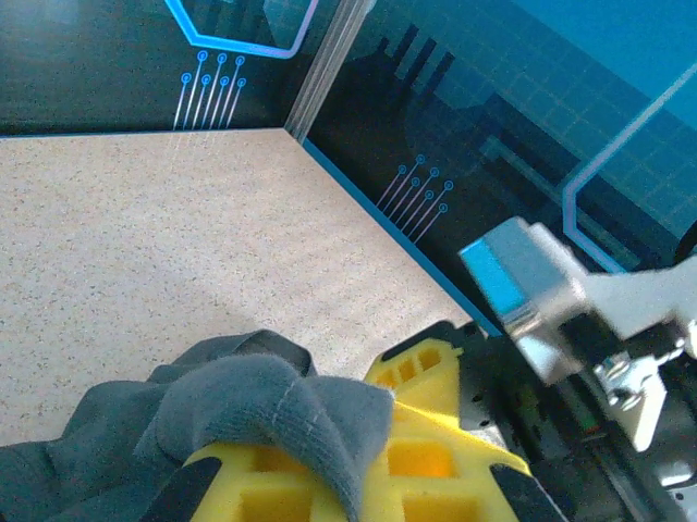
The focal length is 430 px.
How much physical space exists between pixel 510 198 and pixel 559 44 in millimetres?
233

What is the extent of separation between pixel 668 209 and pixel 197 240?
0.640 metres

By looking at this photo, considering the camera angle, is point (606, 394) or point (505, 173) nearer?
point (606, 394)

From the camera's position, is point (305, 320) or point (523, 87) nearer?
point (305, 320)

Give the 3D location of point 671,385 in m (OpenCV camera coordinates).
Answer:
(0.121, 0.047, 0.157)

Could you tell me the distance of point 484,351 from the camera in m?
0.181

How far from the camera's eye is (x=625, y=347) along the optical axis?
0.114 m

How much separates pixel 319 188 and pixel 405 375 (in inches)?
25.08

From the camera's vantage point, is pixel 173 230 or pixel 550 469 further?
pixel 173 230

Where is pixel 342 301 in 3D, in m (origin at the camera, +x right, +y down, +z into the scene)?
(-0.009, 0.060, 0.613)

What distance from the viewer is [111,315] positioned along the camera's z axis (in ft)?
1.414

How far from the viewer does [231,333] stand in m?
0.485

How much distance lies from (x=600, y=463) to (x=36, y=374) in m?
0.420

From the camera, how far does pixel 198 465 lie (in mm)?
62

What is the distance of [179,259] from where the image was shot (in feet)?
1.711

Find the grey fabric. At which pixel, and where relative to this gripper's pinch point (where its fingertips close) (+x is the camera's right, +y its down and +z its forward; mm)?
(267,402), offset (-14, -11, -25)

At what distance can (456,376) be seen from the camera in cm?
18.3

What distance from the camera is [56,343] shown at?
387 mm
